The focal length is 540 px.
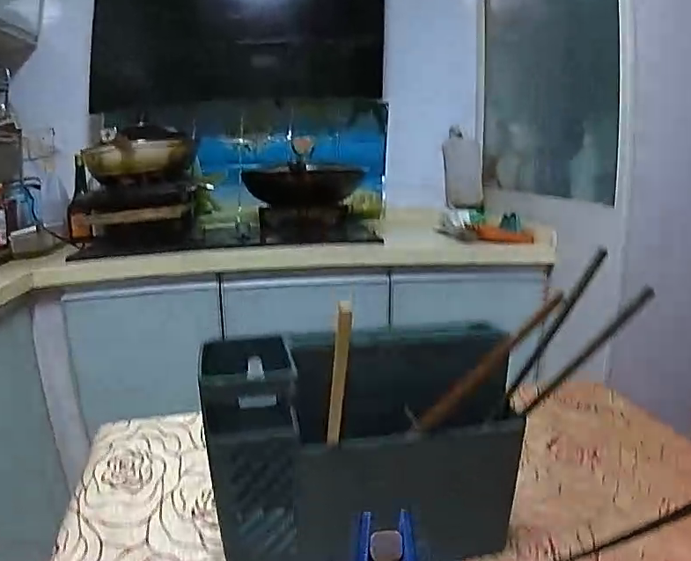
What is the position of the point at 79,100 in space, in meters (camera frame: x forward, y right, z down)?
(1.502, -0.824, -0.600)

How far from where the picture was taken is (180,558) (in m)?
0.358

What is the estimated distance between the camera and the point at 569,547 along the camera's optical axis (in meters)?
0.361

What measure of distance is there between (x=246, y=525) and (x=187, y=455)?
22.6cm

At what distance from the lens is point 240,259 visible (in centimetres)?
113.2

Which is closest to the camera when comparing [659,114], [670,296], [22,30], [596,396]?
[596,396]

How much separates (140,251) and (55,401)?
40.4 cm

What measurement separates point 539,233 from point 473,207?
387 millimetres

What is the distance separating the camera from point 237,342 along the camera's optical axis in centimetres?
36.3

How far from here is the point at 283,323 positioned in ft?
3.827

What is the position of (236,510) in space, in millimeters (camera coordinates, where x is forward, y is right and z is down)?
(310, -70, 140)

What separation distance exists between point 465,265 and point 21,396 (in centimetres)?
100.8

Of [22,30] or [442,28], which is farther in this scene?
[442,28]

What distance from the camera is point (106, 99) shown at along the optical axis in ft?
4.616

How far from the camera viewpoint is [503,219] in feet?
4.510

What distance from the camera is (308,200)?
1.338 m

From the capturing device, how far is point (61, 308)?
1.089 metres

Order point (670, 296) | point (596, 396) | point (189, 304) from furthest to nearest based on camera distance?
point (189, 304)
point (670, 296)
point (596, 396)

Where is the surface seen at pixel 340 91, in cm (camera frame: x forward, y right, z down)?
(151.3, -2.0, -55.4)

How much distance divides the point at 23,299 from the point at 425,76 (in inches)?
51.34

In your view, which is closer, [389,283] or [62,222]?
[389,283]

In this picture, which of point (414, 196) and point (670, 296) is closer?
point (670, 296)

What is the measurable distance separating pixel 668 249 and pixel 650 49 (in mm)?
406
